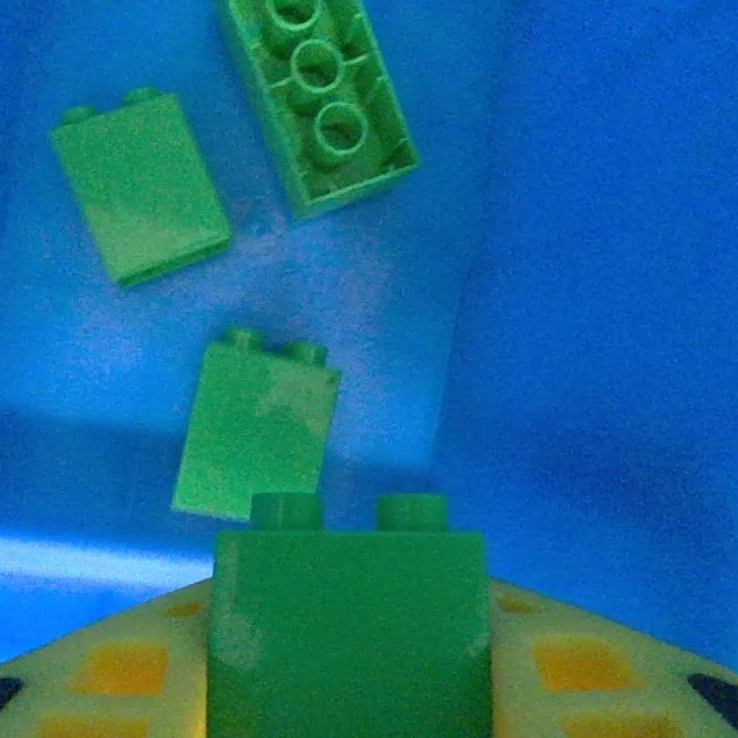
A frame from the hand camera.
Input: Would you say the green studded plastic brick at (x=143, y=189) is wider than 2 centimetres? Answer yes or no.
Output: yes
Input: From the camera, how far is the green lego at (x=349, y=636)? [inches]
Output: 2.6 inches from the camera.
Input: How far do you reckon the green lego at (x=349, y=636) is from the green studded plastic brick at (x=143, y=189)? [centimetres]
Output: I'd say 12.1 centimetres.
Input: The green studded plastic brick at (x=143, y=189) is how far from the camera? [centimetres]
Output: Maybe 14.8 centimetres.
